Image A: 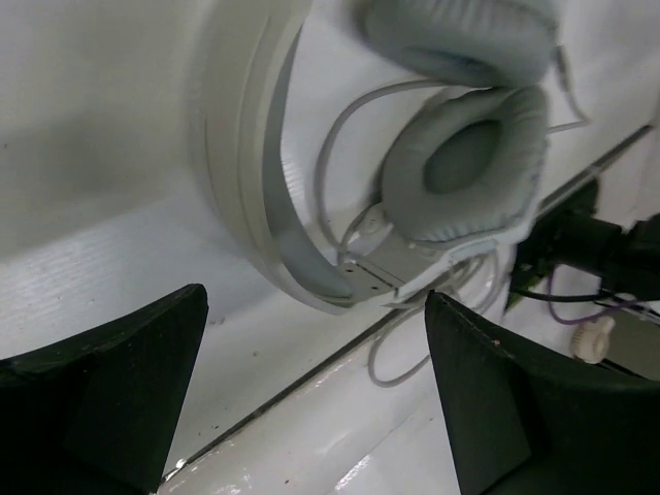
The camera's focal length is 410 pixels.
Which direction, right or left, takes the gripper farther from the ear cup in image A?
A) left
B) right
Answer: A
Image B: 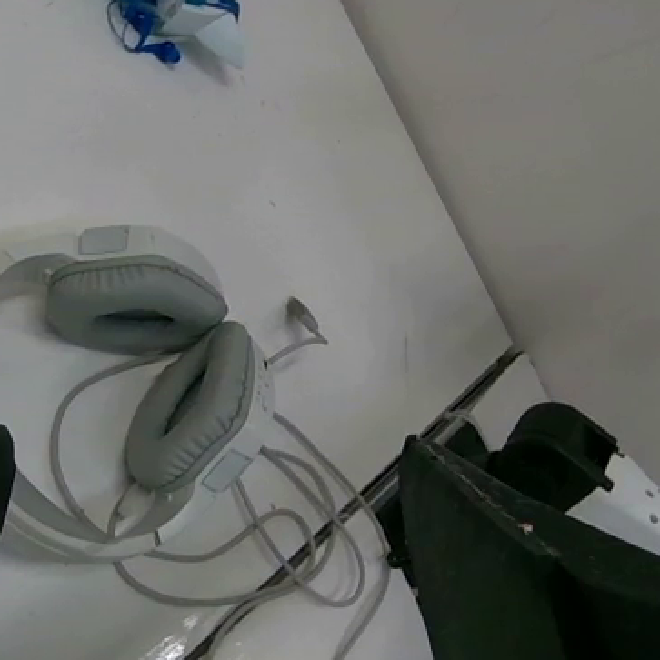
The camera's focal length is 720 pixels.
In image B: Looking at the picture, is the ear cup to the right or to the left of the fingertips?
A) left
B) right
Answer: A
